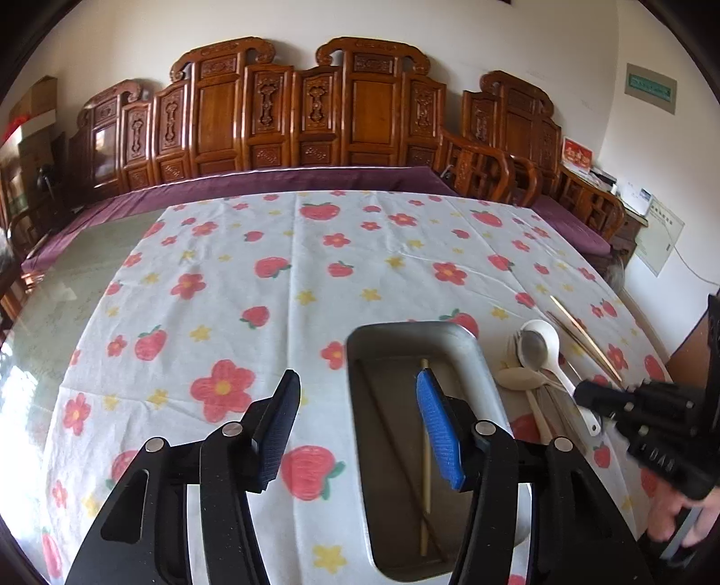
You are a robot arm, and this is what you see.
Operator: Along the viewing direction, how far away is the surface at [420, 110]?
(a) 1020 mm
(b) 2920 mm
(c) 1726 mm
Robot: a
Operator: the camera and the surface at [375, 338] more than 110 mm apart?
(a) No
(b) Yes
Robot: b
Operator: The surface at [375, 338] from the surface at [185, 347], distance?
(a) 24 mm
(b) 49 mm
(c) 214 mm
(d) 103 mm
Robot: c
